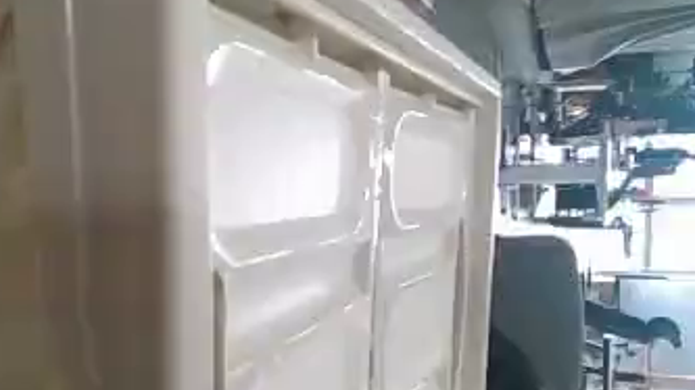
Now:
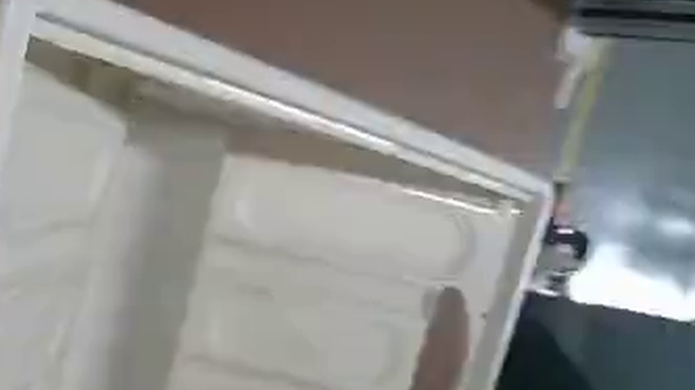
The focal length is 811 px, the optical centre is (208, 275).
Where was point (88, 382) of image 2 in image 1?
out of view
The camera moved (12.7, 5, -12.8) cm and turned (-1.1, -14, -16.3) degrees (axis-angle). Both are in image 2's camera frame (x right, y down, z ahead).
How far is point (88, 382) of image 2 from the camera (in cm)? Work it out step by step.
In image 1: out of view, so can't triangulate
Depth: about 55.5 cm
